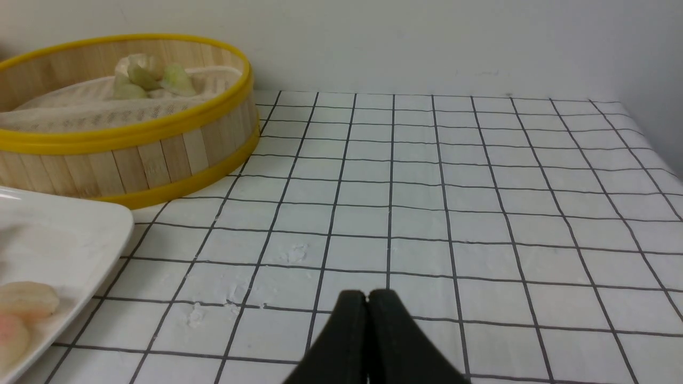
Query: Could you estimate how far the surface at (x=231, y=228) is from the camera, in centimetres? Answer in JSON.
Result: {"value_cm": 38.4}
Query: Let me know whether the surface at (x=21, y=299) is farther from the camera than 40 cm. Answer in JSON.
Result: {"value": false}
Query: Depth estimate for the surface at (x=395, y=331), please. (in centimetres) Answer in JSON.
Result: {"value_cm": 9.2}
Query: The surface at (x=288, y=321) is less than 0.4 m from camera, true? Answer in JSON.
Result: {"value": true}
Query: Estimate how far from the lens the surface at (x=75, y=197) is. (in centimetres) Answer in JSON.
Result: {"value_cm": 39.7}
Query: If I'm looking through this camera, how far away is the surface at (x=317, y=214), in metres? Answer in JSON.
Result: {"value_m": 0.398}
